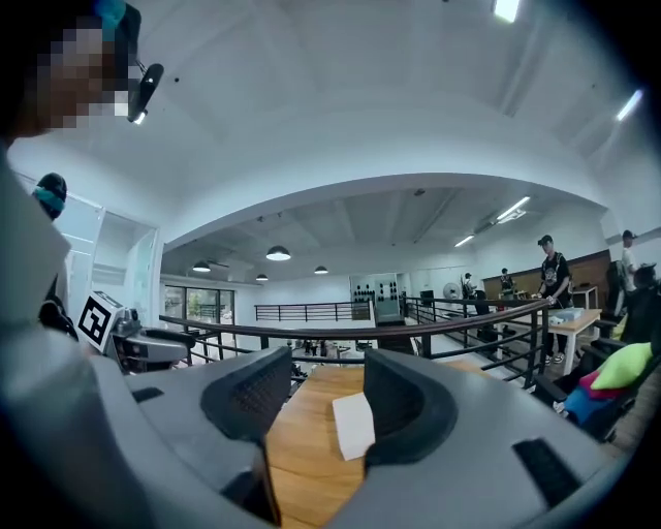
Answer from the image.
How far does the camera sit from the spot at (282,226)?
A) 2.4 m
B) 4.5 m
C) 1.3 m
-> B
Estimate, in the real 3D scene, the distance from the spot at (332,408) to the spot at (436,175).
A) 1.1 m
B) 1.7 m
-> B
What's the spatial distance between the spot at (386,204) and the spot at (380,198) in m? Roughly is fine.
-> 0.3 m
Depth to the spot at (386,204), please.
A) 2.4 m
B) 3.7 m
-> B
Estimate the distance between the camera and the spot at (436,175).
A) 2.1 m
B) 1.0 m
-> B
